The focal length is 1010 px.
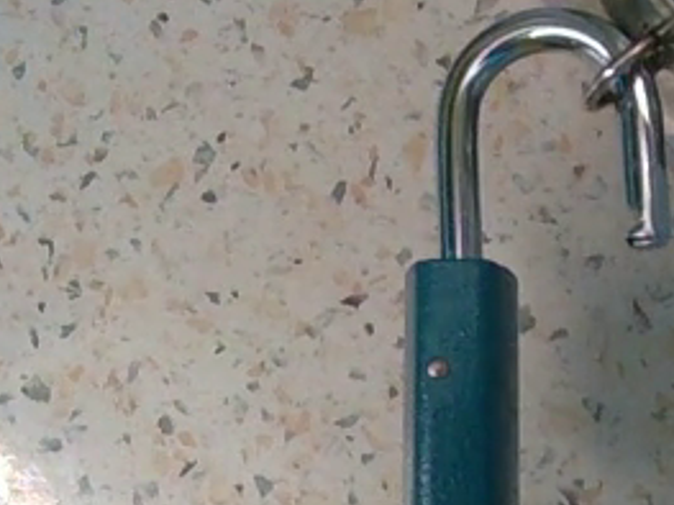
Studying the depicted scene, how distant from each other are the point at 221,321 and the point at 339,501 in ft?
0.098

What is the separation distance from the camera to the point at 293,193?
143mm

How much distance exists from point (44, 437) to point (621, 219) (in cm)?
8.7

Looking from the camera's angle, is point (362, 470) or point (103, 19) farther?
point (103, 19)

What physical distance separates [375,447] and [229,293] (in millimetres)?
30

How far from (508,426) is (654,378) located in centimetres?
4.4

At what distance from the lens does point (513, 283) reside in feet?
0.304

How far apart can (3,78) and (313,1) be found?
49 millimetres

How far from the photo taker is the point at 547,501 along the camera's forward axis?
5.00 inches

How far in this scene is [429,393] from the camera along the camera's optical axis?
0.089 metres

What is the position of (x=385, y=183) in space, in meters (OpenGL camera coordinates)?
(0.007, 0.009, -0.139)

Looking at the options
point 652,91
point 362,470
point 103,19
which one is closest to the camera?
point 652,91

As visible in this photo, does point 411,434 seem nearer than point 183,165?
Yes

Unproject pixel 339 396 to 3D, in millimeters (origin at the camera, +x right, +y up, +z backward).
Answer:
(1, -20, -137)

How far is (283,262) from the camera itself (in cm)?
14.2

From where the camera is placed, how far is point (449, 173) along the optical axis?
95 mm

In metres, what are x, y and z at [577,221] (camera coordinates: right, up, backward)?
(0.032, 0.004, -0.131)

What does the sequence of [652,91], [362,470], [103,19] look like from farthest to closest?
[103,19] → [362,470] → [652,91]

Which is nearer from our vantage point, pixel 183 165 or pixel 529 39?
pixel 529 39

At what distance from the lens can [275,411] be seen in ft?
0.456

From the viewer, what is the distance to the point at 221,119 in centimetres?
14.8

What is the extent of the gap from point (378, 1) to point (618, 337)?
0.058 m

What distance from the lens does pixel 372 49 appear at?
0.468 ft
